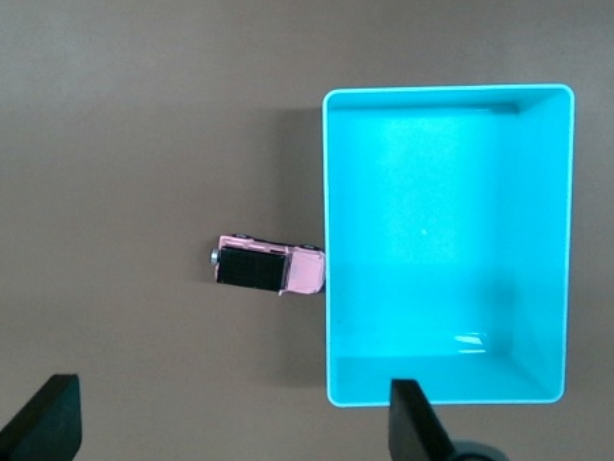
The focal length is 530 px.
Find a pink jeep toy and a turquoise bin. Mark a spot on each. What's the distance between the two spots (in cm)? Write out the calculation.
Pink jeep toy: pixel (265, 269), depth ~ 58.1 cm
Turquoise bin: pixel (450, 235), depth ~ 62.0 cm
Gap across the image ~ 22.0 cm
Depth gap = 62.0 - 58.1 = 3.9 cm
Distance = sqrt(gap across the image**2 + depth gap**2) = sqrt(22.0**2 + 3.9**2) = 22.3 cm
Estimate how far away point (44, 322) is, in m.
0.64
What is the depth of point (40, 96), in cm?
61.6
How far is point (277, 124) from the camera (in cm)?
61.4
